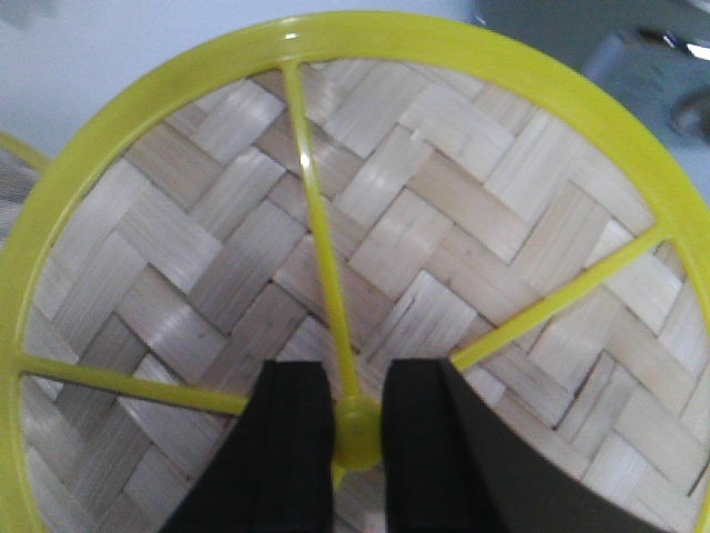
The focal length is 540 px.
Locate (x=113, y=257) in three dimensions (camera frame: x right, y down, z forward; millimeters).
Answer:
(-60, 1, 138)

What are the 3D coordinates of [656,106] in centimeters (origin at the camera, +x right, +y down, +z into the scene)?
(15.4, -7.4, 27.8)

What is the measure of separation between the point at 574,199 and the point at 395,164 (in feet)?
0.157

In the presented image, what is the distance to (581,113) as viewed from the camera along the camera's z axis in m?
0.147

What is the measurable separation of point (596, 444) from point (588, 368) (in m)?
0.018

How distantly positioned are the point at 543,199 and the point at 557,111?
0.083ft

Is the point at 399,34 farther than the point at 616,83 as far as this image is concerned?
No

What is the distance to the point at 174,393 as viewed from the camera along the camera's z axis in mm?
128

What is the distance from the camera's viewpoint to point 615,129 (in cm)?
14.7

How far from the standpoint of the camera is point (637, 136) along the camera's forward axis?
0.480 ft

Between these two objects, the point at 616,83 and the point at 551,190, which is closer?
the point at 551,190

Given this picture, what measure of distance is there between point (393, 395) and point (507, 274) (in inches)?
1.93

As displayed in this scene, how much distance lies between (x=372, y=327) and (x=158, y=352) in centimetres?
5.1

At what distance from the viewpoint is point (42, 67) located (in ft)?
1.196

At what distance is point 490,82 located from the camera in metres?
0.148

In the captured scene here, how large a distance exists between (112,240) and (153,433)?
1.92 inches

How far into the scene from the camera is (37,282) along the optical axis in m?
0.140

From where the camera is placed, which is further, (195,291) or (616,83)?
(616,83)

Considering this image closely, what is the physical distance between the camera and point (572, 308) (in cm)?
13.6

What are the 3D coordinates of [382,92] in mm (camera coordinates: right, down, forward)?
(8, -43, 146)

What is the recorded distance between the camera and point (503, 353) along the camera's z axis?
0.131 m
